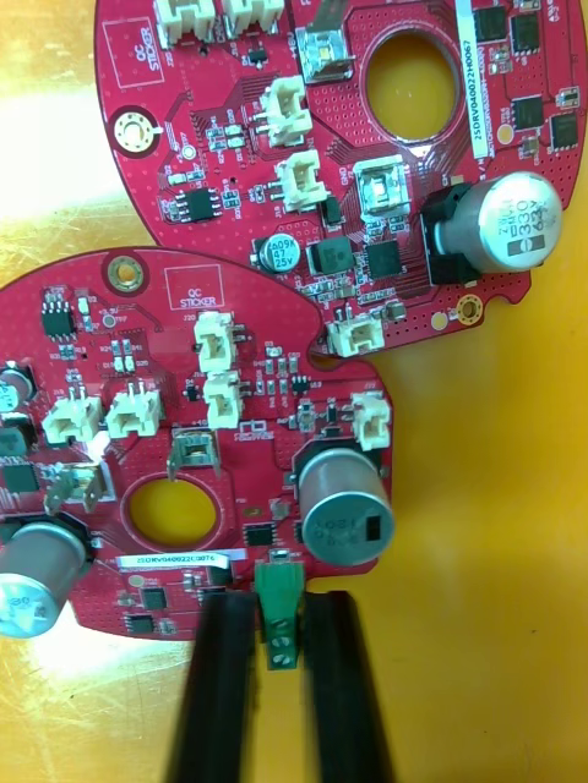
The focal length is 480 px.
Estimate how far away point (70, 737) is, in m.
0.121
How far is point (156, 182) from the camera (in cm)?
8.3
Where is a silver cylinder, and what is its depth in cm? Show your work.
Position in the image: (343, 507)
Endpoints: (340, 449), (352, 565)
Size in the image = sqrt((352 - 340)^2 + (565 - 449)^2) = 117 px
True size ≈ 2.2 cm
Distance from the camera = focal length * true size / size in the image = 480 * 2.2 / 117 = 9.0 cm
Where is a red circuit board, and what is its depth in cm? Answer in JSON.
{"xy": [275, 333], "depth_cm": 9.1}
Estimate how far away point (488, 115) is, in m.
0.091
